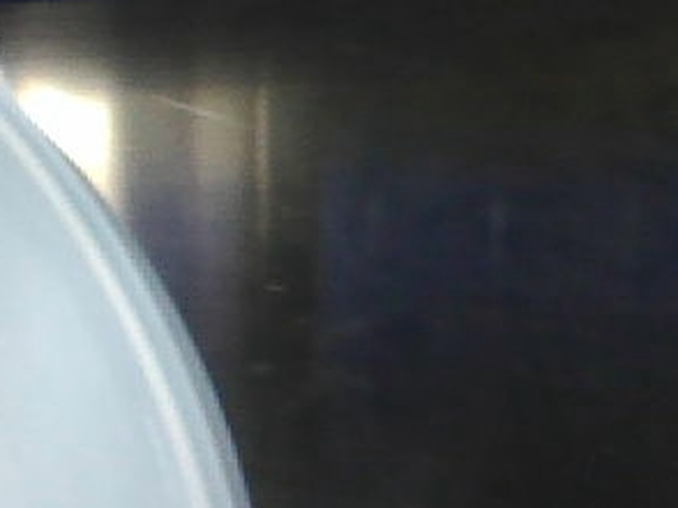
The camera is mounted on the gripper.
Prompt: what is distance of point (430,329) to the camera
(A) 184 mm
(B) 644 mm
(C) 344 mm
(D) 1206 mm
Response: (C)

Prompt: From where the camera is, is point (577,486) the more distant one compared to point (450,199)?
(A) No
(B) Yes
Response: (A)

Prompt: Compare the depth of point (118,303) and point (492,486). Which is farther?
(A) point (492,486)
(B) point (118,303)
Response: (A)

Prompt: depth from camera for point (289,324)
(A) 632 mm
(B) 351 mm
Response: (B)

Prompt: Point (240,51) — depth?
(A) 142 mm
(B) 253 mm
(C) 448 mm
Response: (C)

